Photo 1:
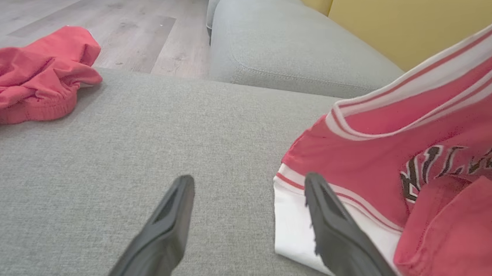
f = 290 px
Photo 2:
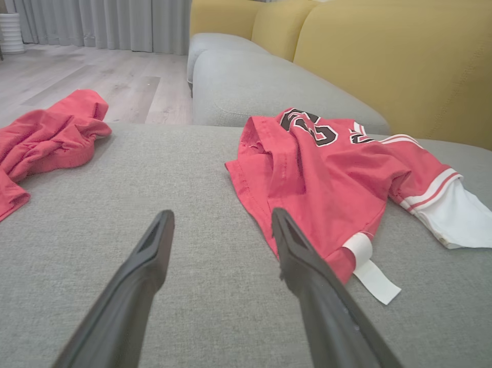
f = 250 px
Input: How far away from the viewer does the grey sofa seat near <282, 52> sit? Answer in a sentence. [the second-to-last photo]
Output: It's roughly 72.3 cm from the lens.
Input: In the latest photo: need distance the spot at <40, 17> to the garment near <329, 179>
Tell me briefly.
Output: Close to 423.1 cm.
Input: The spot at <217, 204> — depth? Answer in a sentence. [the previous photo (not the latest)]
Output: That's 22.6 cm.
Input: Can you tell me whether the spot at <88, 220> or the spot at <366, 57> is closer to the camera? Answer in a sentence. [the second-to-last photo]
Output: The spot at <88, 220> sits closer.
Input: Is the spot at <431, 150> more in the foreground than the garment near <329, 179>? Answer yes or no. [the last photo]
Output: No
